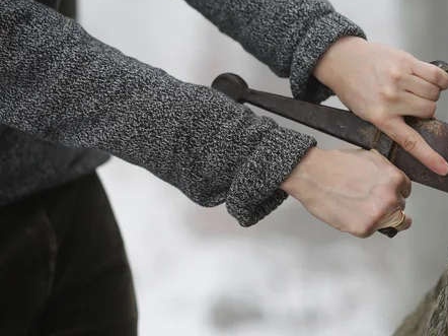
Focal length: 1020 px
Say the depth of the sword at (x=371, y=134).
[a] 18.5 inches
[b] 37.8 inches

[b]

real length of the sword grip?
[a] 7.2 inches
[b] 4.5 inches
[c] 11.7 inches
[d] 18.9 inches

[a]

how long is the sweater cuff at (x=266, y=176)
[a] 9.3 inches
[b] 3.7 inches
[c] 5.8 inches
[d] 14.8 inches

[b]

